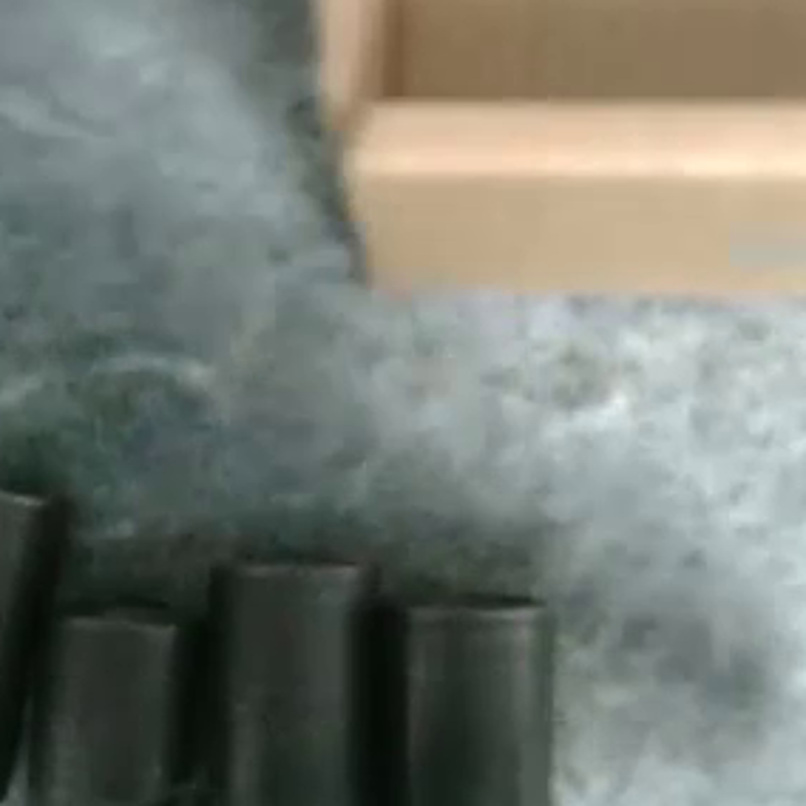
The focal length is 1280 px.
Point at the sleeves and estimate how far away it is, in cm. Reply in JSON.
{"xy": [290, 727], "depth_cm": 12.5}
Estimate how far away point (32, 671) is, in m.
0.134
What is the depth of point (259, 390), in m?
0.138
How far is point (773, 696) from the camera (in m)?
0.134
